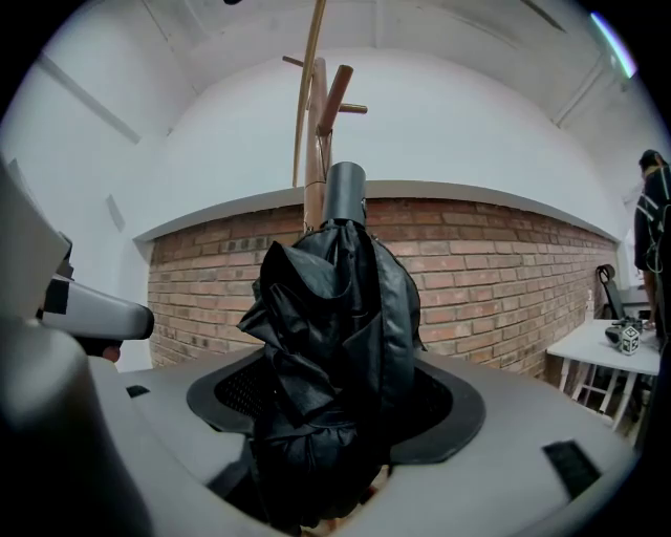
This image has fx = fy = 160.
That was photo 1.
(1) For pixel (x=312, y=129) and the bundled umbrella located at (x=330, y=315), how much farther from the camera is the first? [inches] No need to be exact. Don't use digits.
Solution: three inches
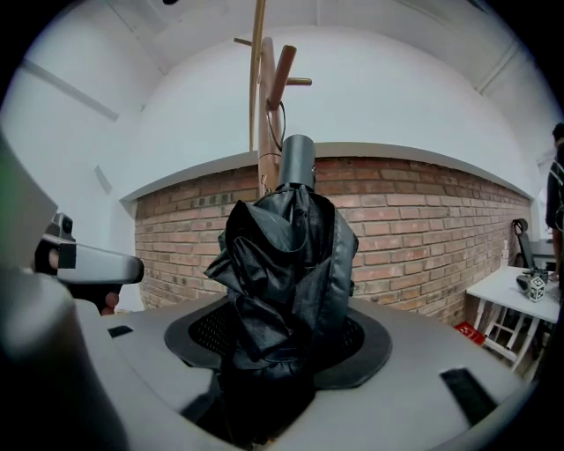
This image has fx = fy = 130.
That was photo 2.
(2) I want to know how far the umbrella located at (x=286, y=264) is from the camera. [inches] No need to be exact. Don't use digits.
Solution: three inches
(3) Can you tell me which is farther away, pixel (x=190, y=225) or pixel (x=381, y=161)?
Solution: pixel (x=190, y=225)
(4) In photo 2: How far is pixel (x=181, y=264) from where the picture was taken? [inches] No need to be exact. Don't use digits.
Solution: twenty-three inches
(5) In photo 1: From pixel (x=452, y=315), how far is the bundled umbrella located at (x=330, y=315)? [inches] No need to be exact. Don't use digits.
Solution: twenty-two inches
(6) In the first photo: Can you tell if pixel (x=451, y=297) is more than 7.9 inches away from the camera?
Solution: yes
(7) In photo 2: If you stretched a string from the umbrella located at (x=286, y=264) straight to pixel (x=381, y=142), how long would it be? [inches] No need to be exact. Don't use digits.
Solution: twenty-one inches
